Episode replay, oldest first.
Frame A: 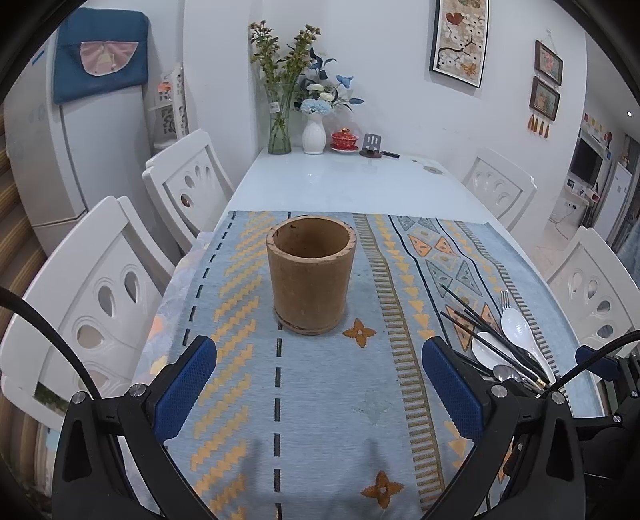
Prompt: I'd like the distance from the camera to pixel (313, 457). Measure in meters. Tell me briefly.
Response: 0.194 metres.

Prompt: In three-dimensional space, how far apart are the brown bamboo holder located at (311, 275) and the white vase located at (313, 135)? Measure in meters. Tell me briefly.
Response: Somewhere around 0.787 metres.

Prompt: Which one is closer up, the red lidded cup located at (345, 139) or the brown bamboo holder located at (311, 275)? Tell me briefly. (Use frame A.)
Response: The brown bamboo holder.

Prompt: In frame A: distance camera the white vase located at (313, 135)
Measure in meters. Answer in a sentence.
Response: It's about 0.841 metres away.

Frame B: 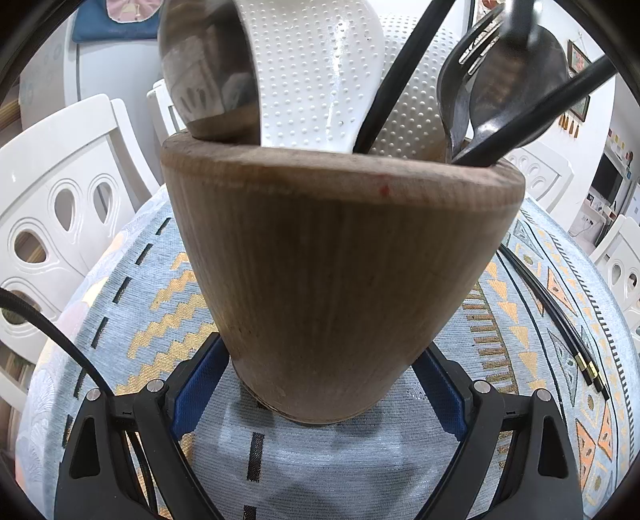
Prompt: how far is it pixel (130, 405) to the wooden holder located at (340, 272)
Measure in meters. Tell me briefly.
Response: About 0.092 metres.

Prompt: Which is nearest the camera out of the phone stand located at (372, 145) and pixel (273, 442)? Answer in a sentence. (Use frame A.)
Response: That's pixel (273, 442).

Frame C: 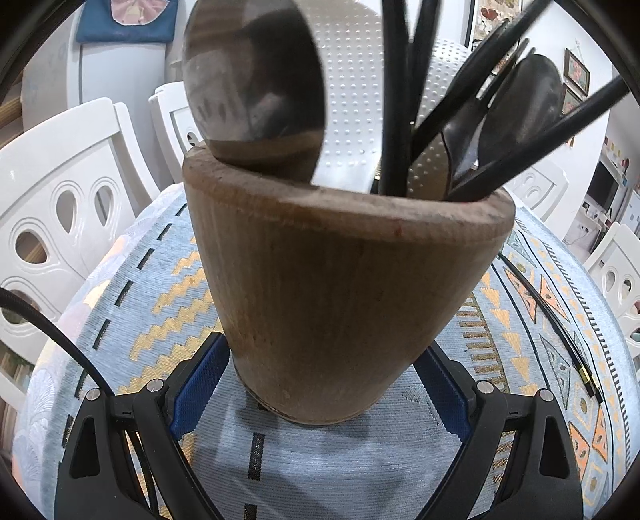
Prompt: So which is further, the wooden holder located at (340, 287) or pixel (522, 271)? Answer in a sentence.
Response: It's pixel (522, 271).

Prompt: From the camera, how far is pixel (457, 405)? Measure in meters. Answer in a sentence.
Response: The camera is 0.069 metres from pixel (457, 405).

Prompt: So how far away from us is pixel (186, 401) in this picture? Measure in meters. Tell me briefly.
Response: About 0.073 metres from the camera.

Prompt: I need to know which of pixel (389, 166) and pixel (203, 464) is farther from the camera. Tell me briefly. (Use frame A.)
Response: Looks like pixel (389, 166).

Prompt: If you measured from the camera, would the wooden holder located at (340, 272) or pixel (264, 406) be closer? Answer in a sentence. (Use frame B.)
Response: The closer one is the wooden holder located at (340, 272).

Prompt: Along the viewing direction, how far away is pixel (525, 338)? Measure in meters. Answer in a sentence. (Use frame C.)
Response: I'd estimate 0.177 metres.

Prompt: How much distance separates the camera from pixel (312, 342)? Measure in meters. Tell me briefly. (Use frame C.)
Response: Somewhere near 0.064 metres.

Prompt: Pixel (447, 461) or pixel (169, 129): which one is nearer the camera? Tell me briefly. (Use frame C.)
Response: Should be pixel (447, 461).

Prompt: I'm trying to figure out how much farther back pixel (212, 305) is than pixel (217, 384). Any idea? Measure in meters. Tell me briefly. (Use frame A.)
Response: 0.082 metres.

